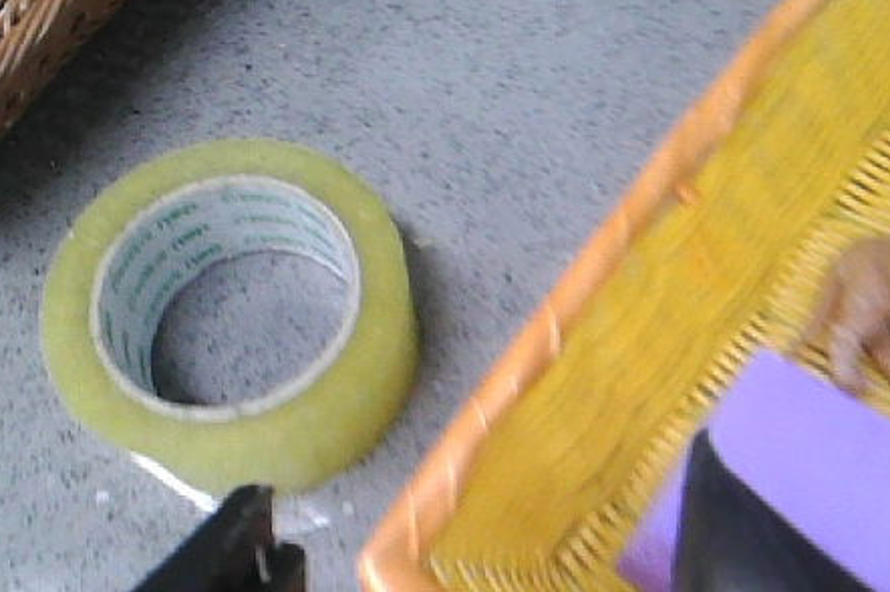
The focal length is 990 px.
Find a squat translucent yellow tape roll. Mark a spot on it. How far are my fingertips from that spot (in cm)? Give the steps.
Where the fingertips would meet: at (488, 550), depth ≈ 11.7 cm
Squat translucent yellow tape roll: at (198, 206), depth ≈ 32.6 cm
Ahead = object depth - fingertip depth = 32.6 - 11.7 = 20.9 cm
Right of the fingertips ≈ -9.0 cm
Down from the fingertips ≈ -5.6 cm
Distance = √(ahead² + right² + down²) = √(20.9² + (-9.0)² + (-5.6)²) = 23.4 cm
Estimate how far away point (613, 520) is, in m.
0.300
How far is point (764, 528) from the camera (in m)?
0.095
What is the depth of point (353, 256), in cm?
30.7
